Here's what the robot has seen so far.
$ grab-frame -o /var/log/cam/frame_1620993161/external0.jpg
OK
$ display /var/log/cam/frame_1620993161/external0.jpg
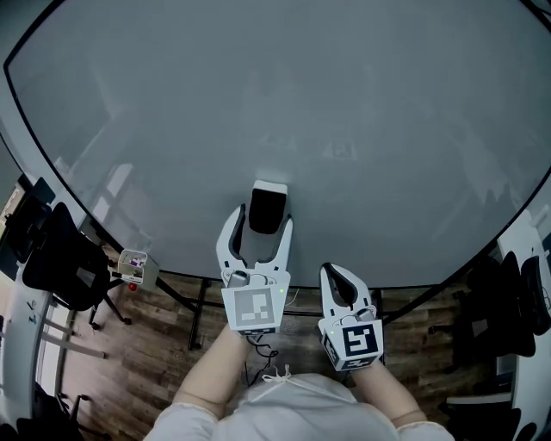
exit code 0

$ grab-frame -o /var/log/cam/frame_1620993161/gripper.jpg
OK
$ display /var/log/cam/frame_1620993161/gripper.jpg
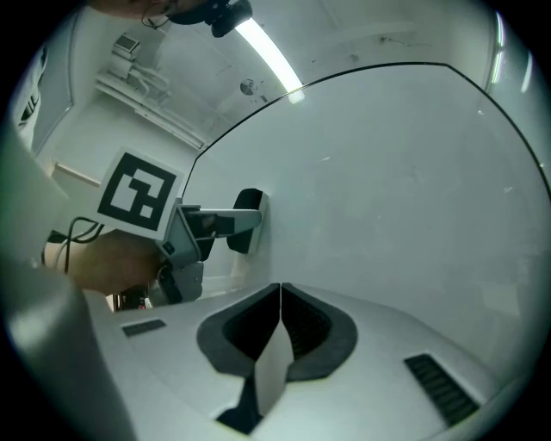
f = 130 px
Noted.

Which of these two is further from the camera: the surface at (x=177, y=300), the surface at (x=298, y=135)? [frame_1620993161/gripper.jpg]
the surface at (x=298, y=135)
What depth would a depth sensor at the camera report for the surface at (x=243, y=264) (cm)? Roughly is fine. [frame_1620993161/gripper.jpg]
approximately 23cm
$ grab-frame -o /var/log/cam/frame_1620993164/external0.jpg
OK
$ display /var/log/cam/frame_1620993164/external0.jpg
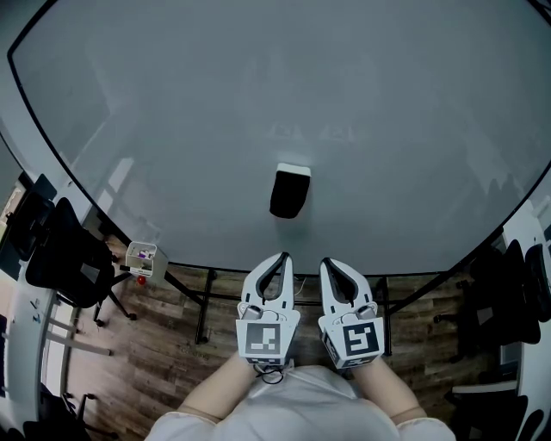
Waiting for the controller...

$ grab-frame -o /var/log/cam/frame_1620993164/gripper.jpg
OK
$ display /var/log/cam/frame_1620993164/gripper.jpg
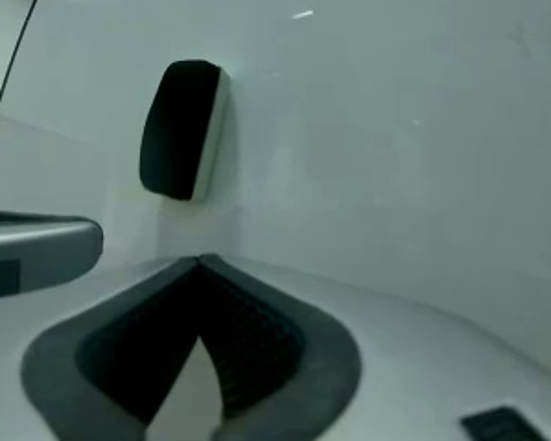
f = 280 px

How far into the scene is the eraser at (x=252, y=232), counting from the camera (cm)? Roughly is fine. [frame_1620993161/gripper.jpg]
approximately 21cm
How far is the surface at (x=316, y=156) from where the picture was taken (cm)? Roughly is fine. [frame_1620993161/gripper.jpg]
approximately 21cm
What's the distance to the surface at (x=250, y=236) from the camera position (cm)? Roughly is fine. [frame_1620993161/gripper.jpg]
approximately 21cm
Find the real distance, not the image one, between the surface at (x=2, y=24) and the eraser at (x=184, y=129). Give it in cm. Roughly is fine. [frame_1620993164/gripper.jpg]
approximately 240cm
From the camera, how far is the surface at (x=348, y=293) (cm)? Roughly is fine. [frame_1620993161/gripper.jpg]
approximately 13cm
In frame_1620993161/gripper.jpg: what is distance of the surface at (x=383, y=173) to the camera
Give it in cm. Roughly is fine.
approximately 14cm
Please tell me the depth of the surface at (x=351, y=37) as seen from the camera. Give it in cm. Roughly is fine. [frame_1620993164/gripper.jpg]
approximately 19cm
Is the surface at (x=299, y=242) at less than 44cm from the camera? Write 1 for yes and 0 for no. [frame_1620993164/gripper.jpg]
1
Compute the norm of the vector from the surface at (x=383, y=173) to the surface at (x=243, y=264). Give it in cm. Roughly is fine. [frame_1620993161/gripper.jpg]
approximately 27cm
